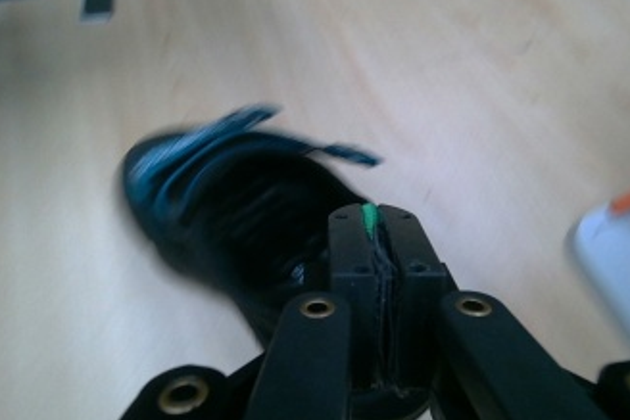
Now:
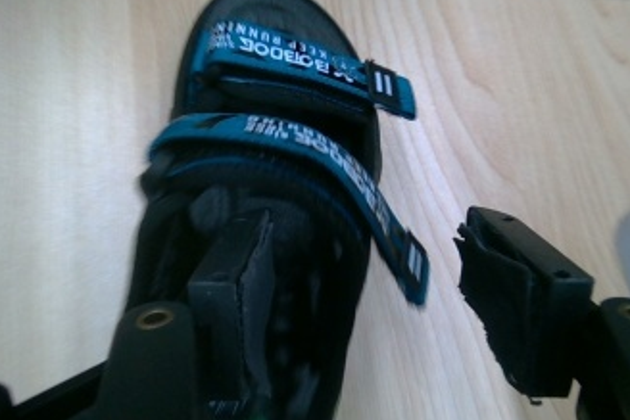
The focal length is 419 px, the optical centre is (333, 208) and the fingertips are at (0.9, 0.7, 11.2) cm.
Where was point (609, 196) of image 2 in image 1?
[552, 212]
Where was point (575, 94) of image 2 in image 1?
[498, 137]
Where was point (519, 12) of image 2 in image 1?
[433, 85]
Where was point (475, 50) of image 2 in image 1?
[401, 125]
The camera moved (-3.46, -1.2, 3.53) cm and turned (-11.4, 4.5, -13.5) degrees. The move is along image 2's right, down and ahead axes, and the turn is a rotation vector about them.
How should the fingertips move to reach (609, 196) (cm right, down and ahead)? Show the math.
Match in image 1: (552, 212)
Lens distortion: small
With the camera's turn undone = (552, 212) rotated by (11.4, -4.5, 13.5) degrees = (516, 176)
Parallax in x = 516 - 609 = -93 px
Pixels from centre = 516 - 333 = 183 px
Depth = (focal length × move right - pixels from centre × move ahead) / parallax = (419 × (-3.46) - 183 × 3.53) / (-93) = (-1449.74 - 645.99) / (-93) = -2095.73 / (-93) = 22.5 cm
Right of the camera ≈ 15.0 cm
Down from the camera ≈ -0.7 cm
From the fingertips = (right, down, depth) - fingertips = (15.0, -0.7, 22.5) - (0.9, 0.7, 11.2) = (14.1, -1.4, 11.3) cm
Between the fingers? no
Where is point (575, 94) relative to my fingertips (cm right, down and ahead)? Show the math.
Match in image 1: (498, 137)
Lens distortion: small
With the camera's turn undone = (498, 137) rotated by (11.4, -4.5, 13.5) degrees = (490, 90)
Parallax in x = 490 - 575 = -85 px
Pixels from centre = 490 - 333 = 157 px
Depth = (focal length × move right - pixels from centre × move ahead) / parallax = (419 × (-3.46) - 157 × 3.53) / (-85) = (-1449.74 - 554.21) / (-85) = -2003.95 / (-85) = 23.6 cm
Right of the camera ≈ 13.8 cm
Down from the camera ≈ -6.5 cm
From the fingertips = (right, down, depth) - fingertips = (13.8, -6.5, 23.6) - (0.9, 0.7, 11.2) = (12.9, -7.2, 12.4) cm
Between the fingers? no
